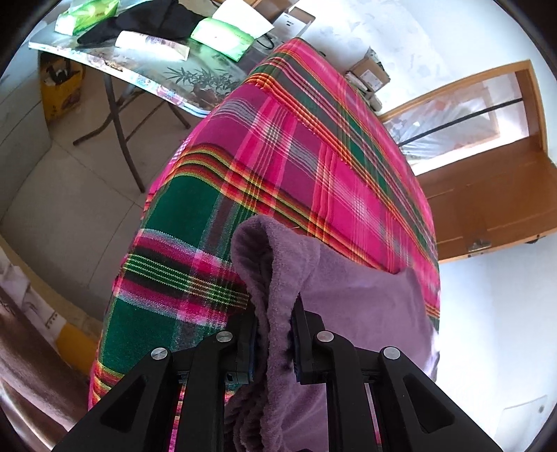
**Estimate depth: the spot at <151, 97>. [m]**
Roughly 0.704 m

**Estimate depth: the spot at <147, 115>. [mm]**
Roughly 622 mm

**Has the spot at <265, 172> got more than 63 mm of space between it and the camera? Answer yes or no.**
Yes

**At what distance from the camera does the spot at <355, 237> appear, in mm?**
Roughly 220 mm

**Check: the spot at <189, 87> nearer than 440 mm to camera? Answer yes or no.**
Yes

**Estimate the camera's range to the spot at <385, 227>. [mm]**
Roughly 287 mm

